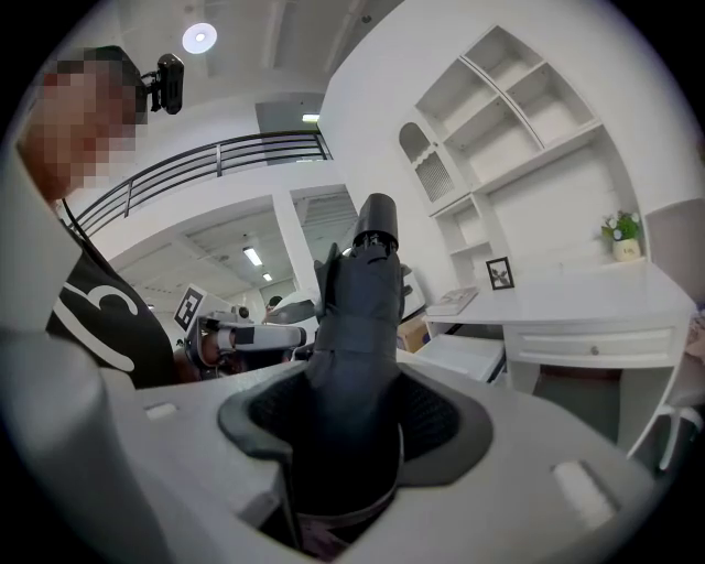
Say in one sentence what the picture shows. The picture shows a wide-angle view past a black device toward a white desk with shelves, with a person wearing a head-mounted camera at the left.
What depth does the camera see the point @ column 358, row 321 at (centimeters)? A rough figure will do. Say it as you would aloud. Ten centimetres.
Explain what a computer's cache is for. A cache keeps frequently used data close at hand so the computer can get to it faster.
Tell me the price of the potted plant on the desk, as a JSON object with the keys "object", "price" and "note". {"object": "potted plant", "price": null, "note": "The price can't be told from the photo."}
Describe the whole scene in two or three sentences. A fisheye view shows a bright, mostly white room with a white desk and built-in shelves on the right, where a small potted plant and a framed picture stand. A dark robotic or gripper-like device fills the middle foreground, and a person with a blurred face and a head-mounted camera is on the left. Behind them is an upper level with a dark metal railing.
